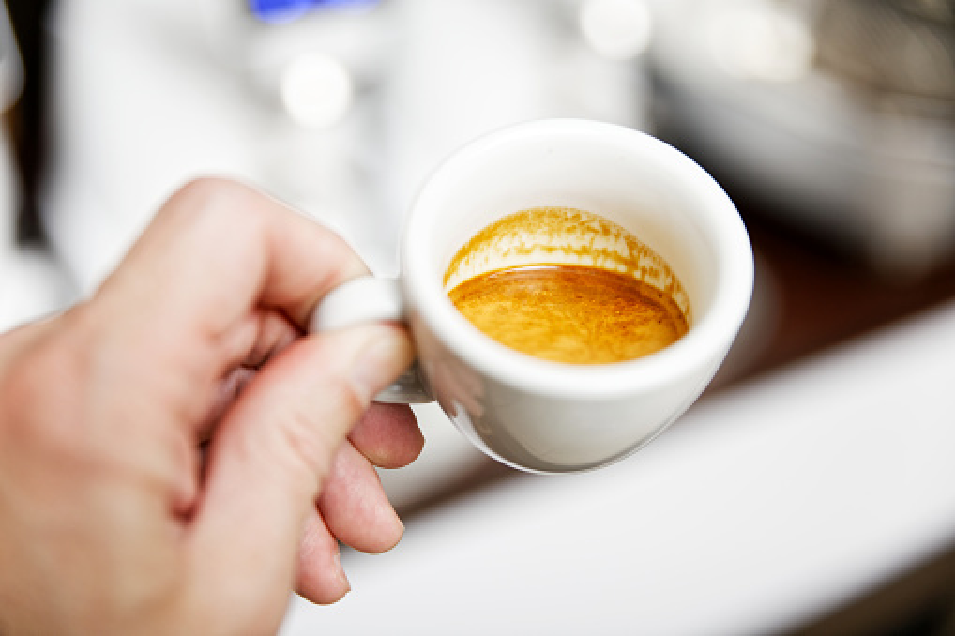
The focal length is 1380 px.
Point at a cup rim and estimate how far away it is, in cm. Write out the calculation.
Location: (563, 374)
Endpoints: (402, 276), (751, 291)
Size in the image = sqrt((751 - 402)**2 + (291 - 276)**2) = 349 px
Physical size ~ 6.1 cm
Depth = focal length * physical size / size in the image = 1380 * 6.1 / 349 = 24.1 cm
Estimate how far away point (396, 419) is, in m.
0.305
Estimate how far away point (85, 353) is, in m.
0.235
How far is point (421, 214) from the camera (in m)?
0.255
